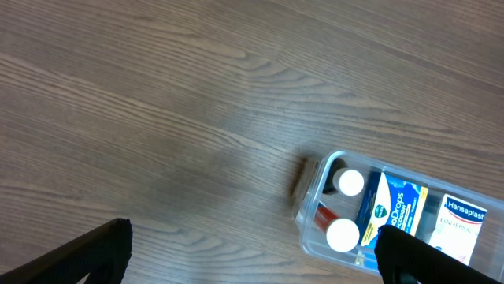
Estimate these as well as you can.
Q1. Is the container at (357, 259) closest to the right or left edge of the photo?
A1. Right.

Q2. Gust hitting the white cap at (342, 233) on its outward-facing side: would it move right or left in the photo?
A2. Left.

